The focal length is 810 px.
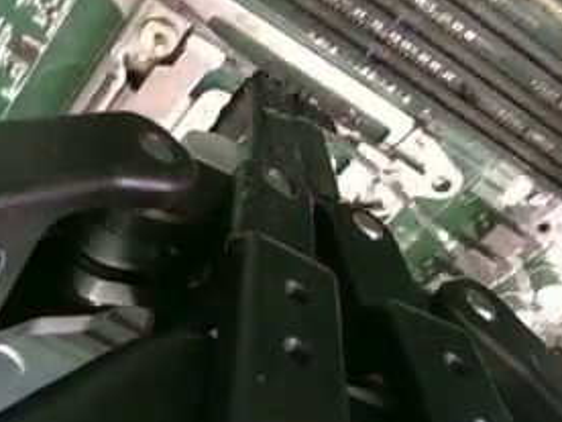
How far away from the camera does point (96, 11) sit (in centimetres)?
18.0

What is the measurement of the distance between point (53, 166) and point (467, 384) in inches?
2.10

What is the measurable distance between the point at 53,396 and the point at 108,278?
36 millimetres

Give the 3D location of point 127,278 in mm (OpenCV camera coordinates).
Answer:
(-21, 9, 109)

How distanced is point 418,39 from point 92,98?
0.08 meters

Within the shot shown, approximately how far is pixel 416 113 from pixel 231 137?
2.52 inches

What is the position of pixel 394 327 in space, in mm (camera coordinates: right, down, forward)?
(13, 14, 99)

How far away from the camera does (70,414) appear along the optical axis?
0.233ft

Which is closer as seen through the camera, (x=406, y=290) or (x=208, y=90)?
(x=406, y=290)

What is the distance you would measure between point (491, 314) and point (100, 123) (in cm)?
6.1

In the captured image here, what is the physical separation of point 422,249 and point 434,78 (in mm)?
53

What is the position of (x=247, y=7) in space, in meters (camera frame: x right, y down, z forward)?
(-0.008, -0.045, 0.178)

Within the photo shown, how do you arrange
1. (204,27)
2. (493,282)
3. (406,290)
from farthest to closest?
(493,282), (204,27), (406,290)

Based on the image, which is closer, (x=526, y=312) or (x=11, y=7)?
(x=11, y=7)

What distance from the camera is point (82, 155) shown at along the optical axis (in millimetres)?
98

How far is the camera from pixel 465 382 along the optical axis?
93 mm

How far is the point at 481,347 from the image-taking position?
11.2 cm

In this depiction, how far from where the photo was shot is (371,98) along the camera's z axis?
0.19 metres

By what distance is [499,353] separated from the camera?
4.37 inches

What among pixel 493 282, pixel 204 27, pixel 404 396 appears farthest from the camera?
pixel 493 282

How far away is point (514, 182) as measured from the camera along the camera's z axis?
210 millimetres

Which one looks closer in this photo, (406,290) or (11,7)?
(406,290)

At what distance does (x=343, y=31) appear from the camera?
0.595 feet
